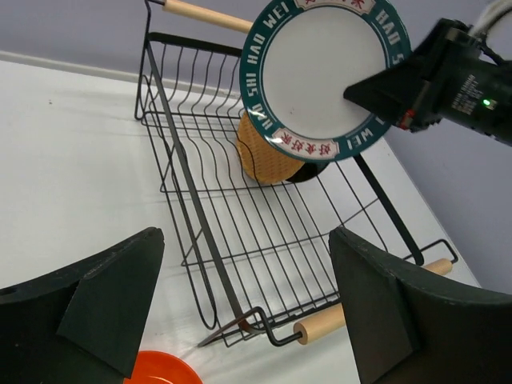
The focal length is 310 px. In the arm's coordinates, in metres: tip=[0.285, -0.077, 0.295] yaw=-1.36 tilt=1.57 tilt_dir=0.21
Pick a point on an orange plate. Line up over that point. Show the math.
Orange plate: at (155, 367)
Spot straight below the gripper: (144, 355)
Error right in the image: about 0.014 m
Error up in the image: about -0.012 m
Image right, in the arm's axes = (cos(yaw), sin(yaw)) = (cos(-1.36), sin(-1.36)) = (0.209, -0.978)
Image up, in the arm's axes = (-sin(yaw), cos(yaw)) = (0.978, 0.209)
Move = error right * image right + error up * image up = 0.014 * (0.209, -0.978) + (-0.012) * (0.978, 0.209) = (-0.009, -0.016) m
Goal = tip + move = (0.285, -0.077) + (-0.009, -0.016) = (0.276, -0.093) m
Distance to move = sqrt((-0.009)^2 + (-0.016)^2) = 0.018 m
Lined up already (within 0.02 m)? 0.018 < 0.02, so yes
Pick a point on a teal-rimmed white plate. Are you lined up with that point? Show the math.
Teal-rimmed white plate: at (308, 48)
Spot straight below the gripper: (144, 355)
Error right in the image: about 0.076 m
Error up in the image: about 0.275 m
Image right, in the arm's axes = (cos(yaw), sin(yaw)) = (cos(-1.36), sin(-1.36)) = (0.209, -0.978)
Image up, in the arm's axes = (-sin(yaw), cos(yaw)) = (0.978, 0.209)
Move = error right * image right + error up * image up = 0.076 * (0.209, -0.978) + 0.275 * (0.978, 0.209) = (0.285, -0.017) m
Goal = tip + move = (0.285, -0.077) + (0.285, -0.017) = (0.570, -0.094) m
Distance to move = sqrt(0.285^2 + (-0.017)^2) = 0.286 m
Lined up (within 0.02 m)? 0.286 >= 0.02, so no
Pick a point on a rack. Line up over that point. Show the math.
Rack: at (253, 239)
Spot straight below the gripper: (144, 355)
Error right in the image: about 0.133 m
Error up in the image: about 0.185 m
Image right, in the arm's axes = (cos(yaw), sin(yaw)) = (cos(-1.36), sin(-1.36)) = (0.209, -0.978)
Image up, in the arm's axes = (-sin(yaw), cos(yaw)) = (0.978, 0.209)
Move = error right * image right + error up * image up = 0.133 * (0.209, -0.978) + 0.185 * (0.978, 0.209) = (0.209, -0.091) m
Goal = tip + move = (0.285, -0.077) + (0.209, -0.091) = (0.494, -0.168) m
Distance to move = sqrt(0.209^2 + (-0.091)^2) = 0.228 m
Lined up already (within 0.02 m)? 0.228 >= 0.02, so no
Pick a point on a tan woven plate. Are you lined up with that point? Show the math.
Tan woven plate: at (267, 166)
Spot straight below the gripper: (144, 355)
Error right in the image: about 0.135 m
Error up in the image: about 0.307 m
Image right, in the arm's axes = (cos(yaw), sin(yaw)) = (cos(-1.36), sin(-1.36)) = (0.209, -0.978)
Image up, in the arm's axes = (-sin(yaw), cos(yaw)) = (0.978, 0.209)
Move = error right * image right + error up * image up = 0.135 * (0.209, -0.978) + 0.307 * (0.978, 0.209) = (0.328, -0.068) m
Goal = tip + move = (0.285, -0.077) + (0.328, -0.068) = (0.613, -0.145) m
Distance to move = sqrt(0.328^2 + (-0.068)^2) = 0.335 m
Lined up (within 0.02 m)? 0.335 >= 0.02, so no
